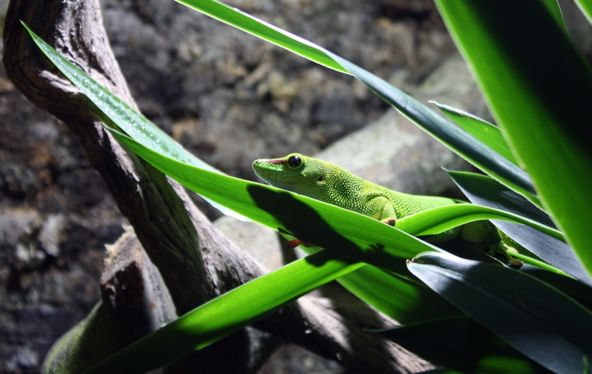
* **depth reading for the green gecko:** 20.1 centimeters
